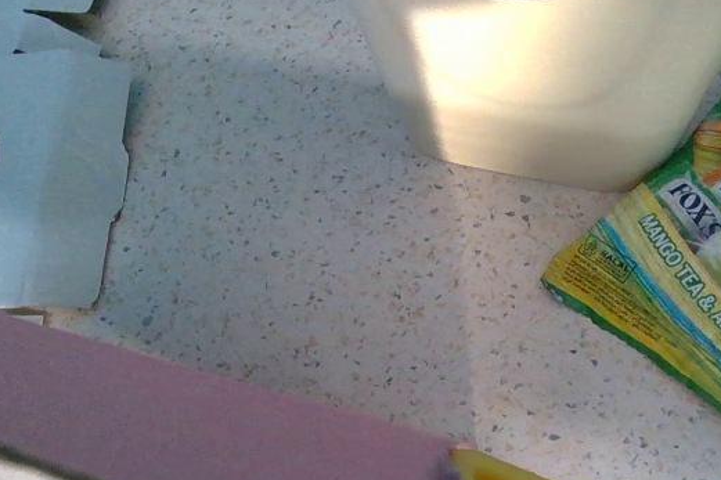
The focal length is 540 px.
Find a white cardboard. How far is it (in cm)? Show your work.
Position in the image: (60, 100)
Opposite edges: (62, 50), (62, 306)
Size in pixels = 306 - 50 = 256 px
Physical size: about 12.5 cm
Distance = focal length * physical size / size in pixels = 540 * 12.5 / 256 = 26.4 cm
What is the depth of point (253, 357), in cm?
22.2
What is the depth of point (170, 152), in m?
0.264
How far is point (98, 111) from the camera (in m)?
0.261
